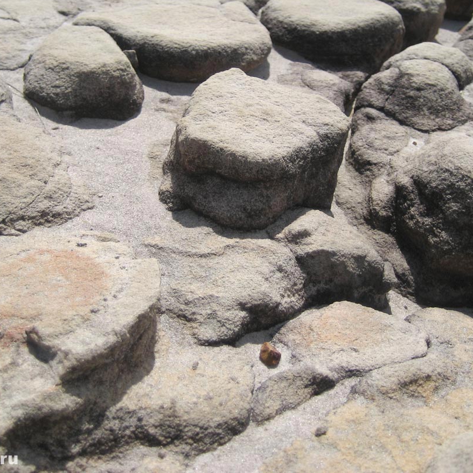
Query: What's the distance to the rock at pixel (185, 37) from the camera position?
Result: Measured from the camera, the rock at pixel (185, 37) is 193 centimetres away.
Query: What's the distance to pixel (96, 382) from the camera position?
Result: Measured from the camera, pixel (96, 382) is 133 centimetres away.
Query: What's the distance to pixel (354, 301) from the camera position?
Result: Measured from the camera, pixel (354, 301) is 155 centimetres away.
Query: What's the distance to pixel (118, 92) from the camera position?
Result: Measured from the camera, pixel (118, 92) is 179 centimetres away.
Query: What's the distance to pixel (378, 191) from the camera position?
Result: Measured from the camera, pixel (378, 191) is 171 centimetres away.
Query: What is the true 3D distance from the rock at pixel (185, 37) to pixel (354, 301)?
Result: The Euclidean distance from the rock at pixel (185, 37) to pixel (354, 301) measures 68 centimetres.
